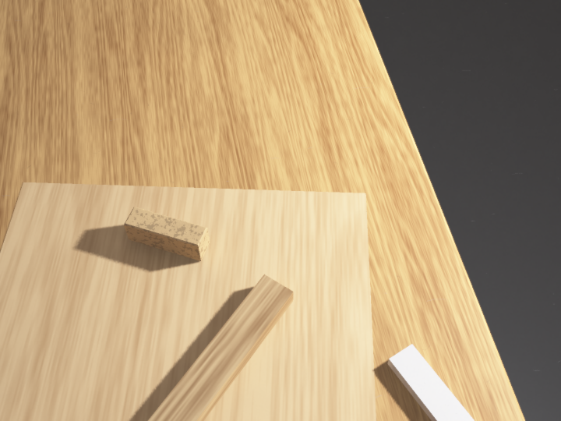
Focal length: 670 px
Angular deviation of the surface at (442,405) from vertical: 90 degrees
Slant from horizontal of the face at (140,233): 89 degrees
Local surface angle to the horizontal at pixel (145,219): 0 degrees
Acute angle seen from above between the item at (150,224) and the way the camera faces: 72 degrees
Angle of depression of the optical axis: 55 degrees
